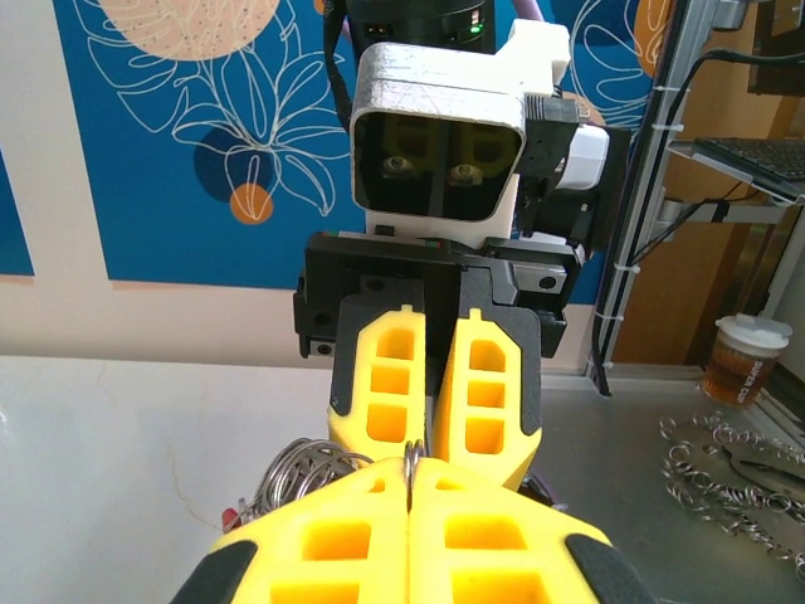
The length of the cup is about 142 millimetres.
